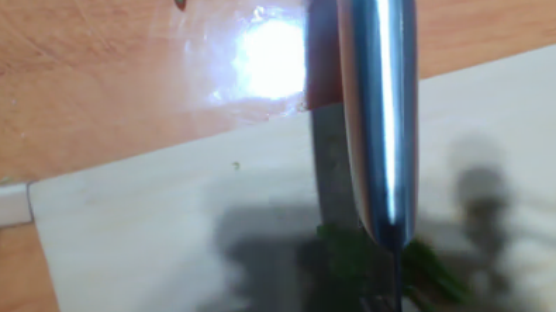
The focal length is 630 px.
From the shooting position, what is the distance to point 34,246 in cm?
31.9

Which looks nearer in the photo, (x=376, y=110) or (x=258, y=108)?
(x=376, y=110)

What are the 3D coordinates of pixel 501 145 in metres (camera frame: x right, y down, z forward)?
(0.110, -0.005, 0.313)

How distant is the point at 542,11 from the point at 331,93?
0.12 metres

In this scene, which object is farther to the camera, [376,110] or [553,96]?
[553,96]

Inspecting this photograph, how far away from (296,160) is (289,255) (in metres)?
0.05

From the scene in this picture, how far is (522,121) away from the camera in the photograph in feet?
1.03

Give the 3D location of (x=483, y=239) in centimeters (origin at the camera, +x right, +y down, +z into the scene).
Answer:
(10.1, 4.1, 31.3)

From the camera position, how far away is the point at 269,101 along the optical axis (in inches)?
12.76

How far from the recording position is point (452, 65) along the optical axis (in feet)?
1.07

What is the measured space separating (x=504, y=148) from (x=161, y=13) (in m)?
0.18

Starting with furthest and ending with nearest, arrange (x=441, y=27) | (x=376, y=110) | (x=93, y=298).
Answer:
(x=441, y=27), (x=93, y=298), (x=376, y=110)

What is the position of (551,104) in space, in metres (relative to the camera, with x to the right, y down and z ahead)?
(0.134, -0.025, 0.314)

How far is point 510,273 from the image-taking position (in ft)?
1.03

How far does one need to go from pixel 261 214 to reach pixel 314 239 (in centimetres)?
2.9

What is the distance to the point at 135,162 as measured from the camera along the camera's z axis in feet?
1.01

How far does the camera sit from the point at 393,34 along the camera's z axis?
0.16 m

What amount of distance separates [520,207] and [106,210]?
0.20m

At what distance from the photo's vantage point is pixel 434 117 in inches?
12.27

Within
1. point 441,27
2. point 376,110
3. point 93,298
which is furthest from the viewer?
point 441,27

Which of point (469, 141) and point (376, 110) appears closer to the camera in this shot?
point (376, 110)

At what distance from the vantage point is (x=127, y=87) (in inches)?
12.68

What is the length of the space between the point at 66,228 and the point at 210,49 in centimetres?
11.3
